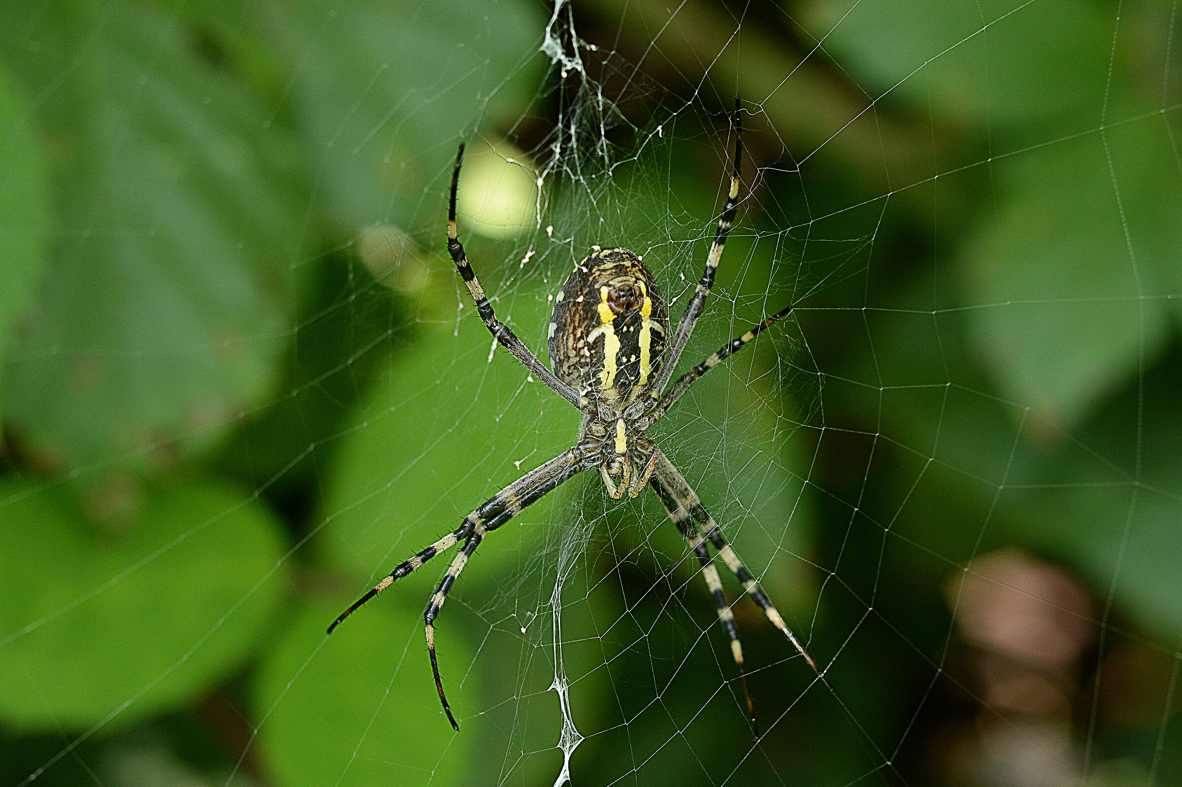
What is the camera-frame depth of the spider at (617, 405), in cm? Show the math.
Opposite edges: (459, 145), (455, 728)
Physical size across the view ≈ 4.2 cm
Apparent size = √((459 − 455)² + (728 − 145)²) = 583 px
Focal length ≈ 3440 px
Distance = focal length × physical size ÷ apparent size = 3440 × 4.2 ÷ 583 = 24.8 cm
